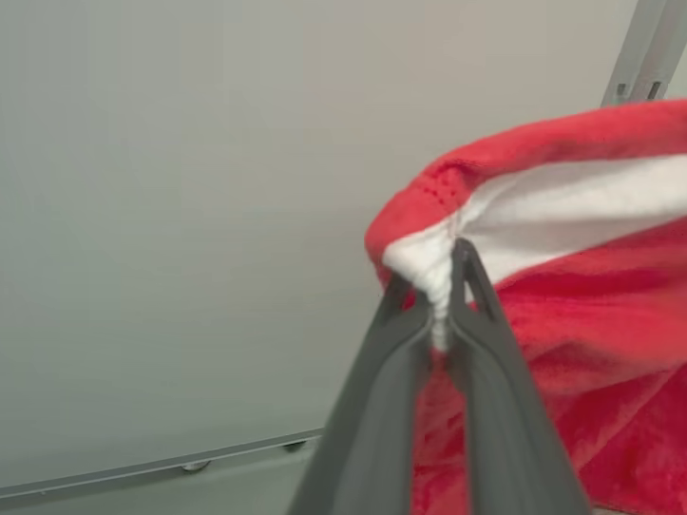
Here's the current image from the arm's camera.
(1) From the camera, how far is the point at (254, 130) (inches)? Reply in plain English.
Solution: The z-distance from the camera to the point at (254, 130) is 11.6 inches.
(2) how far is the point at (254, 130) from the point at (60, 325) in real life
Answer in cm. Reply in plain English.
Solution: The 3D distance between the point at (60, 325) and the point at (254, 130) comes to 20.6 centimetres.
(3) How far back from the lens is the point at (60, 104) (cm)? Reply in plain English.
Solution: The estimated depth of the point at (60, 104) from the camera is 27.6 centimetres.
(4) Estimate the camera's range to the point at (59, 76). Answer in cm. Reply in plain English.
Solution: Relative to the camera, the point at (59, 76) sits at a depth of 26.7 centimetres.
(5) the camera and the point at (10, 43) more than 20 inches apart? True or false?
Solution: False
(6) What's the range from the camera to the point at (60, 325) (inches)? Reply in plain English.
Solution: The distance between the lens and the point at (60, 325) is 14.5 inches.
